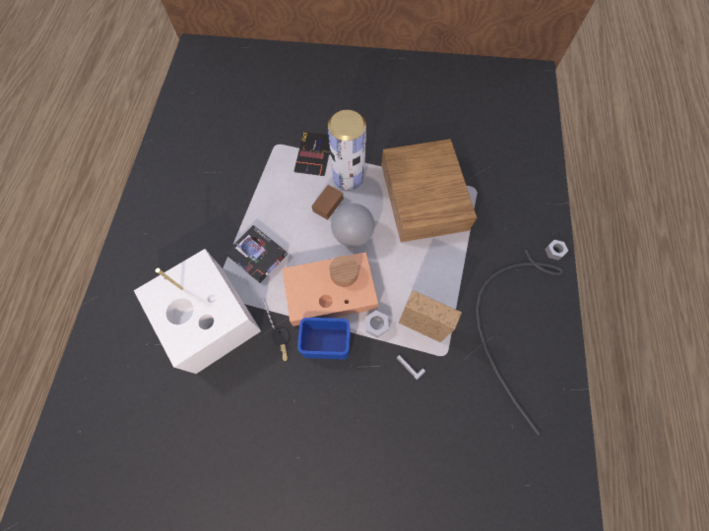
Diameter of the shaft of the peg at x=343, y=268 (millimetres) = 41
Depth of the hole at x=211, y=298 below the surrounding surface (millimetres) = 4
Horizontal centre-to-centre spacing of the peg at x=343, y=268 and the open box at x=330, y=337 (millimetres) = 97
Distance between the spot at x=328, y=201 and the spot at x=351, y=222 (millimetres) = 86
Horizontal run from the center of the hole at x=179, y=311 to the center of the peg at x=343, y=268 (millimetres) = 221
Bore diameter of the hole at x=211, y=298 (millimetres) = 12
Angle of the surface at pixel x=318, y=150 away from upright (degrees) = 90
